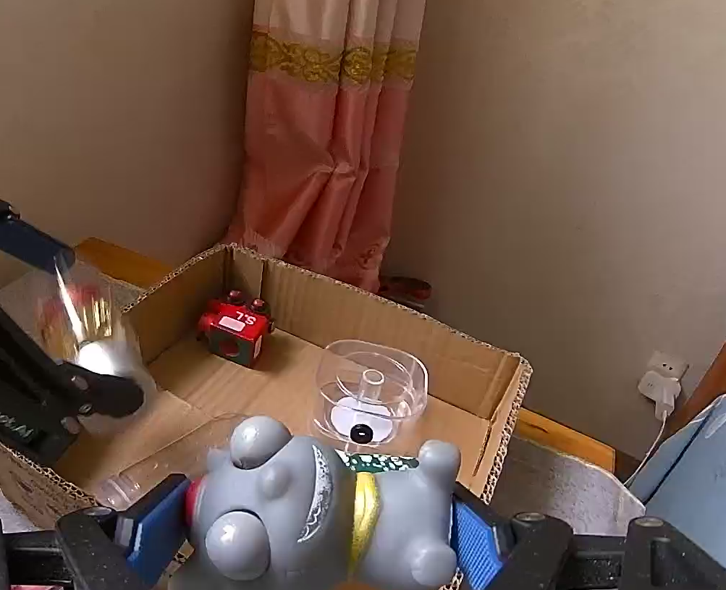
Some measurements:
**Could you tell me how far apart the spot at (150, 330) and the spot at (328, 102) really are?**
46.3 cm

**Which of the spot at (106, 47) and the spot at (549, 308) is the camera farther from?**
The spot at (549, 308)

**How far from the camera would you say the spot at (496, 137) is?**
96.2 cm

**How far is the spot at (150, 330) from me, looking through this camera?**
36.2 cm

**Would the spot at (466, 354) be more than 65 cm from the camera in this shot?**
No

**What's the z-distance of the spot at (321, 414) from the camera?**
36.2 cm

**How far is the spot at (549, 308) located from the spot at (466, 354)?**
75.1 cm

